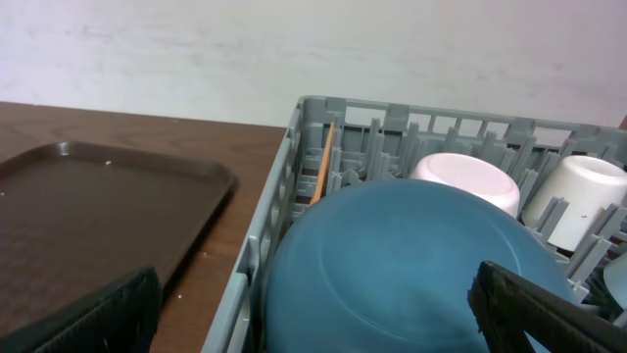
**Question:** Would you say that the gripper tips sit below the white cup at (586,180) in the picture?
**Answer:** Yes.

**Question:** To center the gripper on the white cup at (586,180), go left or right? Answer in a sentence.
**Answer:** Compared with the jaws, the white cup at (586,180) is off to the right.

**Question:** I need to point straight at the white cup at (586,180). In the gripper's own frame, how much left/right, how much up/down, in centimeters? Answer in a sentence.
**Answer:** It's 26.9 cm to the right and 6.2 cm down in the gripper's frame.

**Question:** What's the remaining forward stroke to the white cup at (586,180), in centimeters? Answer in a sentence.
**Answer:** The axial distance from the jaws to the white cup at (586,180) is 20.9 cm.

